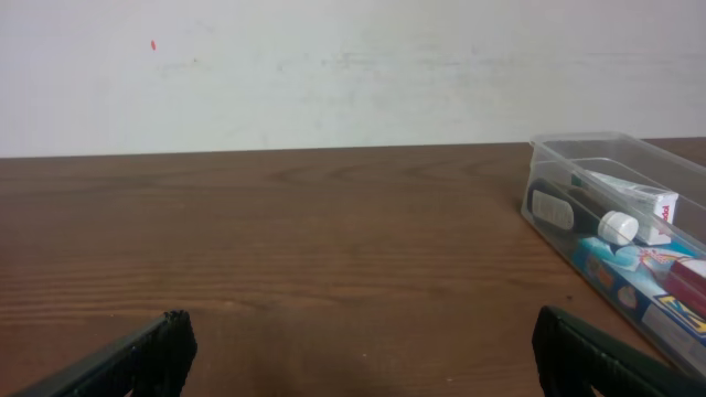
### What's the approach-axis offset to the container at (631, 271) from the fingertips? I need it in inches. Roughly is fine.
7

### Tell me which way, left or right, the TCP should go for the container.
right

